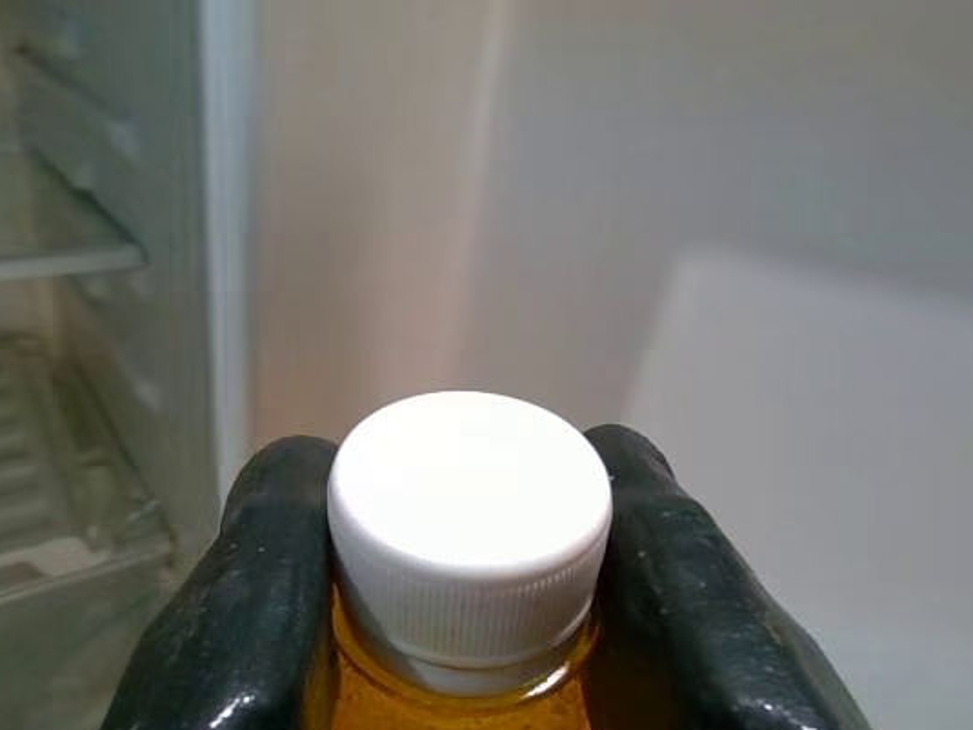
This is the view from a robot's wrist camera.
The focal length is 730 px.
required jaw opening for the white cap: 1.0 in
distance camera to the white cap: 2.7 in
